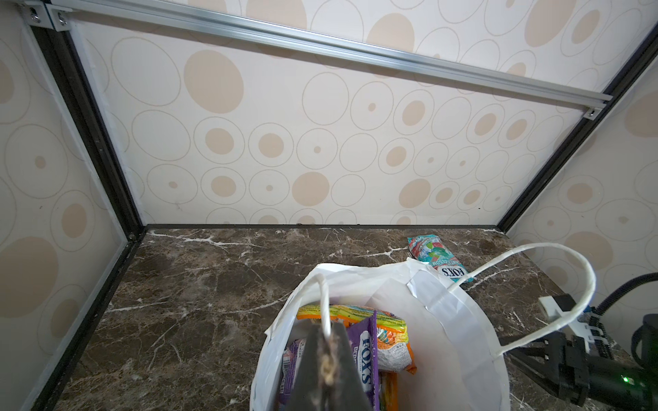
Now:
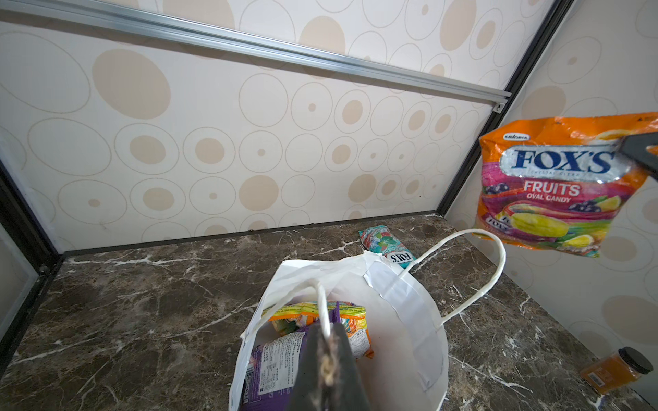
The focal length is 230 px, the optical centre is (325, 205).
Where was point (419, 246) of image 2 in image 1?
[475, 262]
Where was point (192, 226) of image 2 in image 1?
[248, 214]
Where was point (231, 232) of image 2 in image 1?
[281, 224]
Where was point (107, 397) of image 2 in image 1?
[172, 355]
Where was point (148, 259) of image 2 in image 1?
[210, 239]
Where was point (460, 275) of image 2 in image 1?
[522, 302]
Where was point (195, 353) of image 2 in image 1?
[244, 332]
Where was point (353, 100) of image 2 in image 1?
[415, 100]
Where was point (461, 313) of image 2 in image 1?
[524, 347]
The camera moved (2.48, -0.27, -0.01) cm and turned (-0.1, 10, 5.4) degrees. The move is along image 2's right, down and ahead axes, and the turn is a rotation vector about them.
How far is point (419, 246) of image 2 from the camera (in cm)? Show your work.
Same point in image 1: (475, 262)
Lens distortion: small
Corrected for the turn = (475, 262) rotated by (0.1, -10, -5.4) degrees = (427, 245)
Disparity in x = 427 - 419 = 8 px, too small to triangulate
Depth ≈ 74.6 cm
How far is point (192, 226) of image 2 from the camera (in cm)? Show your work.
Same point in image 1: (248, 214)
Lens distortion: small
Corrected for the turn = (248, 214) rotated by (0.1, -10, -5.4) degrees = (201, 224)
Disparity in x = 201 - 192 = 9 px, too small to triangulate
Depth ≈ 59.1 cm
